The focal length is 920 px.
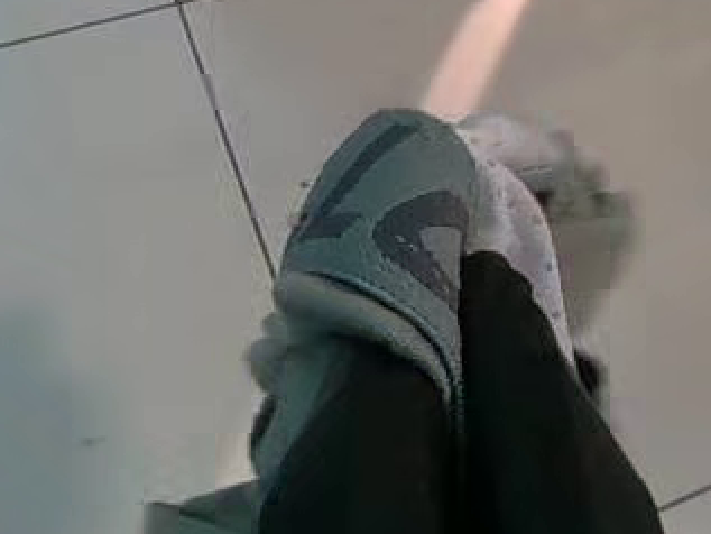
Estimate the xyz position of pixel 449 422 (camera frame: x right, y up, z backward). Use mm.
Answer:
(7, -12, -72)

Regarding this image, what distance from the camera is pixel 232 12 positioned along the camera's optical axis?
836 mm

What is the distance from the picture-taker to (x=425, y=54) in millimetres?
853

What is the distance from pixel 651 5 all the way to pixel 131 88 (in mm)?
521

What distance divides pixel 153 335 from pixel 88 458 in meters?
0.105

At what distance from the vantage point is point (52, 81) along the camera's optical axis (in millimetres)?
795

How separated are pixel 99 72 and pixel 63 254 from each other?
169 mm

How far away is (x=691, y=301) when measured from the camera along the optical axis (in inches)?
32.16

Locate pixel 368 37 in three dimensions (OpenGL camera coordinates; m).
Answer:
(0.014, 0.217, -0.849)

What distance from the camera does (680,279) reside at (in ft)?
2.694

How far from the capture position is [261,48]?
2.724 feet

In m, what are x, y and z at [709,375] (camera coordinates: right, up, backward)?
(0.308, -0.094, -0.797)

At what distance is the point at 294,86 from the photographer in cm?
82.4

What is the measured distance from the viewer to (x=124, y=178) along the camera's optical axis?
0.779m

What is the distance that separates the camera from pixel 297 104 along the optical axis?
32.32 inches
